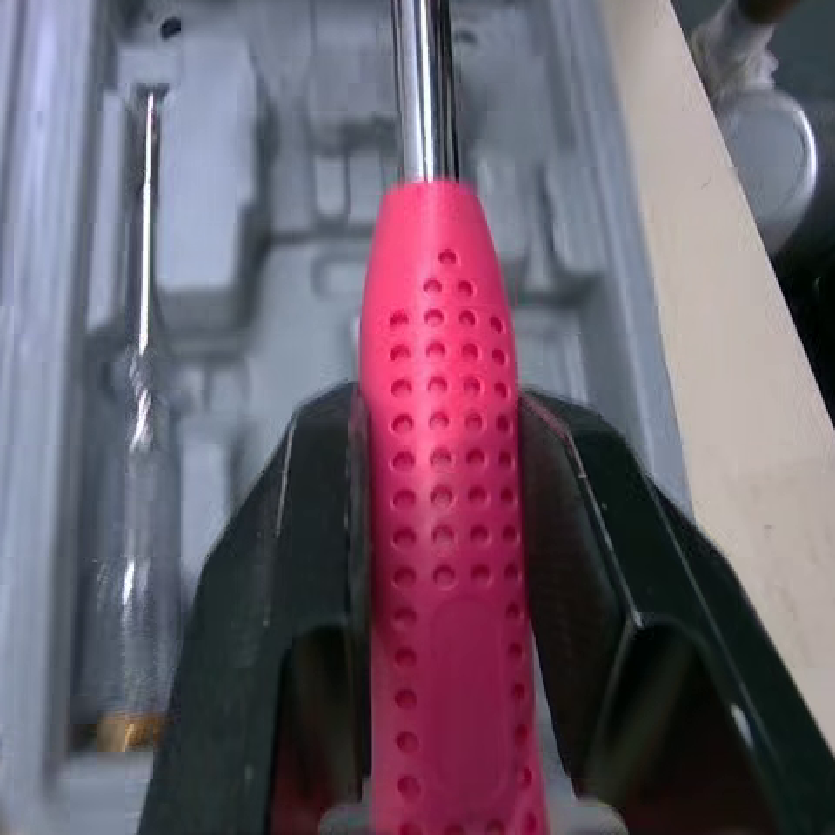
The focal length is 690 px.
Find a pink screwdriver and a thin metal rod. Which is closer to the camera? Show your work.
Pink screwdriver: pixel (456, 752), depth ~ 7.7 cm
Thin metal rod: pixel (435, 160), depth ~ 11.8 cm
Compare the depths: 7.7 < 11.8
Closer: pink screwdriver
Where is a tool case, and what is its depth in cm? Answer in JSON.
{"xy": [277, 166], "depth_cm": 14.9}
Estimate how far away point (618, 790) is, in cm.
6.5
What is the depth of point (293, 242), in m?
0.148
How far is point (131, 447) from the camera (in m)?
0.125
